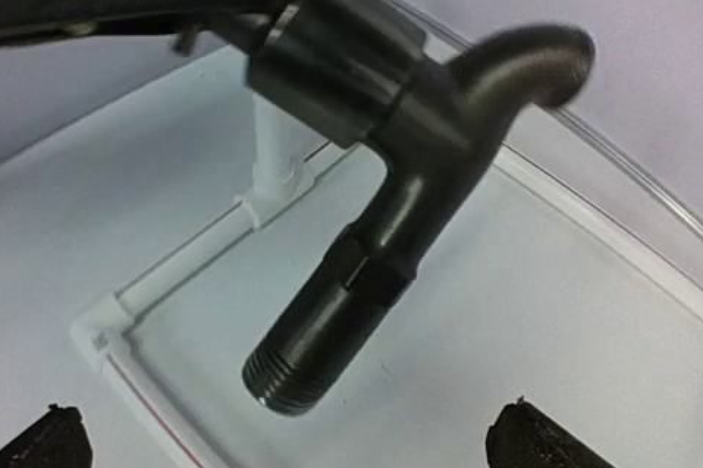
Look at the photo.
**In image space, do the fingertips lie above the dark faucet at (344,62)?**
no

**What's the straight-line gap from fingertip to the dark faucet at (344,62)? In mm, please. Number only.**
73

